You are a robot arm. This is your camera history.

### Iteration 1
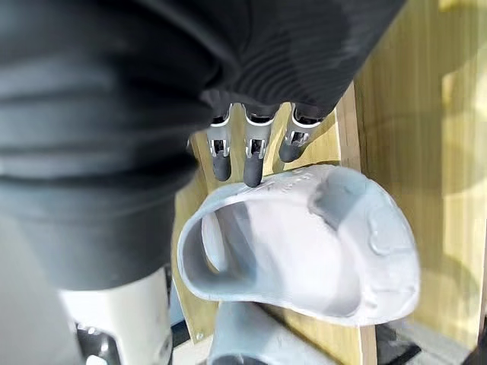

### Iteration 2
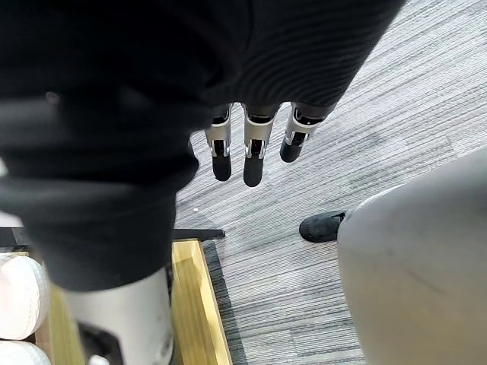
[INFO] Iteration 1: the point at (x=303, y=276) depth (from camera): 153 millimetres
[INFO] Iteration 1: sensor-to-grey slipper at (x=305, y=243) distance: 151 millimetres
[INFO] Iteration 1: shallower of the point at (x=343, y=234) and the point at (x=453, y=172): the point at (x=343, y=234)
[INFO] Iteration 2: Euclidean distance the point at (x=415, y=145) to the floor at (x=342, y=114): 168 millimetres
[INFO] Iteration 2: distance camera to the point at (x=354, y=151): 536 millimetres
